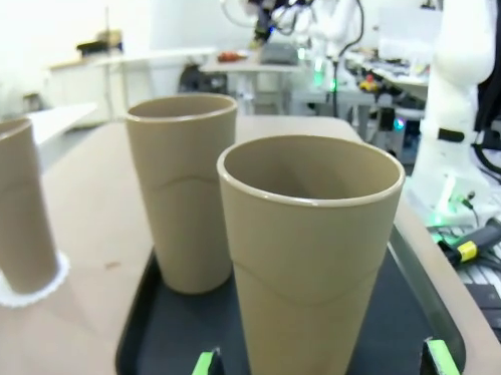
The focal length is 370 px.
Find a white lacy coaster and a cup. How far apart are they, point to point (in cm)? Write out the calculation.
White lacy coaster: pixel (2, 293), depth ≈ 28.5 cm
Cup: pixel (310, 202), depth ≈ 12.9 cm
Offset in the image plane ≈ 31.8 cm
Depth offset = 28.5 − 12.9 = 15.6 cm
Distance = √(offset in the image plane² + depth offset²) = √(31.8² + 15.6²) = 35.4 cm
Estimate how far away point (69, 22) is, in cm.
331.1
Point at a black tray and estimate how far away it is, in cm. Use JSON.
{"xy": [172, 327], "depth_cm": 27.7}
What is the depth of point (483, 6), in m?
0.50
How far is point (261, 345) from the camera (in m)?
0.19
